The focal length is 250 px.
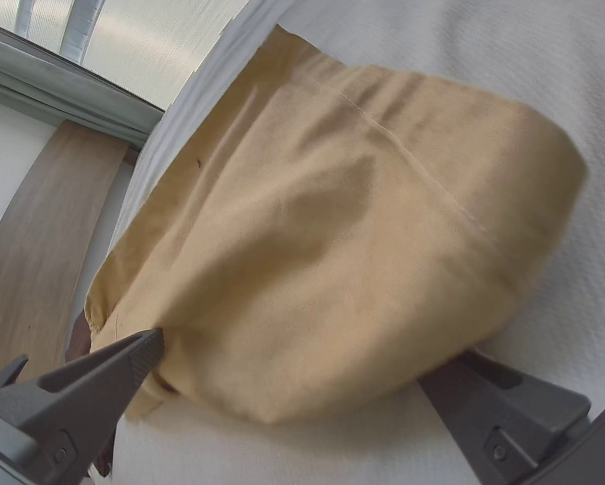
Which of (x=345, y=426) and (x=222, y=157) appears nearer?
(x=345, y=426)

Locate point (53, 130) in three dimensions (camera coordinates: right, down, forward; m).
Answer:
(-1.271, -0.535, 0.810)

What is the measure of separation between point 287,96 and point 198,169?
4.06 inches

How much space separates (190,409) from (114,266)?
18.3 centimetres

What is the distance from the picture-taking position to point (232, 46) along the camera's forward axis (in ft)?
1.33

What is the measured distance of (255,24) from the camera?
1.143 feet

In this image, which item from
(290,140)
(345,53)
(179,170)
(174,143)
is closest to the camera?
(290,140)

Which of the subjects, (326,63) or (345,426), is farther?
(326,63)

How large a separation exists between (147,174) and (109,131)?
716 millimetres

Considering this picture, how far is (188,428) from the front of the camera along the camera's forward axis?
0.516ft

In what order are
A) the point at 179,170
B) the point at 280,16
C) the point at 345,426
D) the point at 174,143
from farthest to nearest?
1. the point at 174,143
2. the point at 280,16
3. the point at 179,170
4. the point at 345,426

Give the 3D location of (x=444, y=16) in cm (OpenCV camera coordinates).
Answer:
(7.9, -11.4, 8.9)

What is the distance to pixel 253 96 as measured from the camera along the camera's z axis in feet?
0.54

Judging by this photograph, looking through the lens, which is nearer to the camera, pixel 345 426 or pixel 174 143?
pixel 345 426

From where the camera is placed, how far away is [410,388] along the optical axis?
75 mm

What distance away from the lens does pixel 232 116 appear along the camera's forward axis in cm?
16.7

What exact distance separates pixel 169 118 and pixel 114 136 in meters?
0.58

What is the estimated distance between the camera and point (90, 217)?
826mm

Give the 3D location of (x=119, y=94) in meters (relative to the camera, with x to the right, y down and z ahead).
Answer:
(-0.853, -0.674, 0.842)

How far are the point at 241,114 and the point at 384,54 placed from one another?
0.341 ft

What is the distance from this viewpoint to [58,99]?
2.307 ft

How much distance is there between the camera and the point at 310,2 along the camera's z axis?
8.27 inches

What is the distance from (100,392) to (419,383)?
95 millimetres
